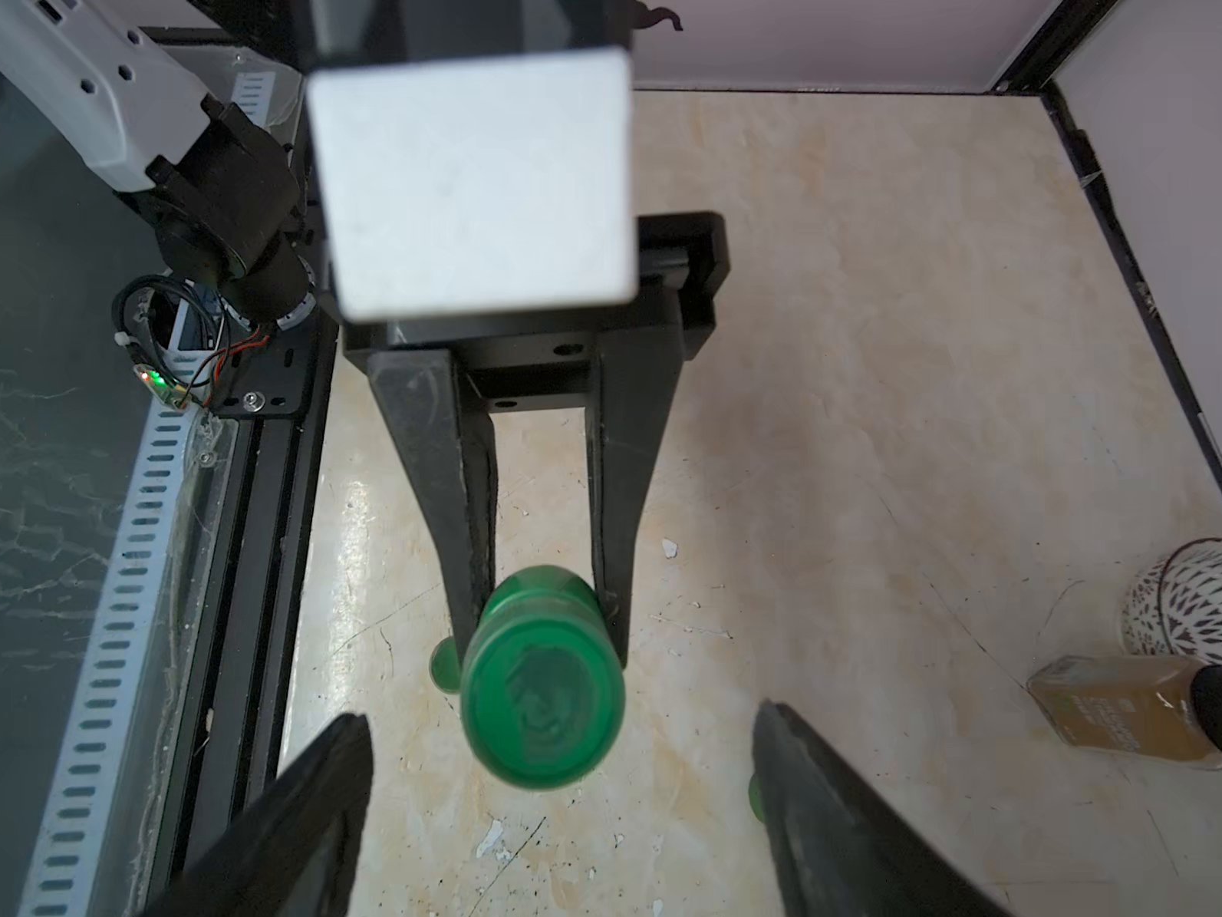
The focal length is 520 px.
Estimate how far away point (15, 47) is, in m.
0.24
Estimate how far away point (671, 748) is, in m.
0.33
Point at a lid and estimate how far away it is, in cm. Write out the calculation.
Position in the image: (540, 679)
Edge pixels: (461, 689), (624, 689)
Apparent span = 624 - 461 = 163 px
Actual span ~ 3.2 cm
Depth = focal length * actual span / apparent span = 520 * 3.2 / 163 = 10.2 cm
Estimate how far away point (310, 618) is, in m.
0.35
